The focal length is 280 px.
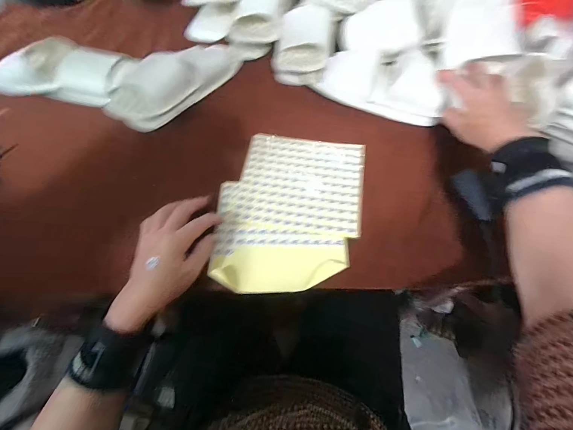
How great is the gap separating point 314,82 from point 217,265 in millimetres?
350

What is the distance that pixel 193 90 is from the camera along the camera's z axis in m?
0.462

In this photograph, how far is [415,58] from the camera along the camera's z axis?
43.7 centimetres

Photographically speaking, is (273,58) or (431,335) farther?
(431,335)

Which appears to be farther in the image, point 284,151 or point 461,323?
point 461,323

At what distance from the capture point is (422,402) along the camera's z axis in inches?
36.59

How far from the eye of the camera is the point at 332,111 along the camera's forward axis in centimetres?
47.2

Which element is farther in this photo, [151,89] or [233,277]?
[151,89]

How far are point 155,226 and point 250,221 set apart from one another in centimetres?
11.5

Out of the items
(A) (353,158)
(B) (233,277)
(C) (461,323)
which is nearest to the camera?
(B) (233,277)

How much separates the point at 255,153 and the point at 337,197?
0.145 metres

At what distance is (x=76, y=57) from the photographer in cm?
48.5

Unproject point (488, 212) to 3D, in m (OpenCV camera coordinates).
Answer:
(0.247, -0.003, 0.337)

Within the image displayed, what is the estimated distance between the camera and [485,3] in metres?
0.402

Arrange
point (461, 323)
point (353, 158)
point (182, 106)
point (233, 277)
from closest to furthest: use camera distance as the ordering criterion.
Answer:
1. point (233, 277)
2. point (353, 158)
3. point (182, 106)
4. point (461, 323)

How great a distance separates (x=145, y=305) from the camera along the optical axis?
11.65 inches

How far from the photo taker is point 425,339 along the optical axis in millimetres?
1015

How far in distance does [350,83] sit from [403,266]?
1.021ft

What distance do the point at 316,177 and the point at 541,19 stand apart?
624mm

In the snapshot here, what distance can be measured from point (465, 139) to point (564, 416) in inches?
12.01

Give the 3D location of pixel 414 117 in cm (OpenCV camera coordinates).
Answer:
(20.3, -15.4, 43.8)

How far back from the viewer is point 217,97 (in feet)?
1.620

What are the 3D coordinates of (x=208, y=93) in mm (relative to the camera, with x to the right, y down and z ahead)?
(-139, -217, 493)
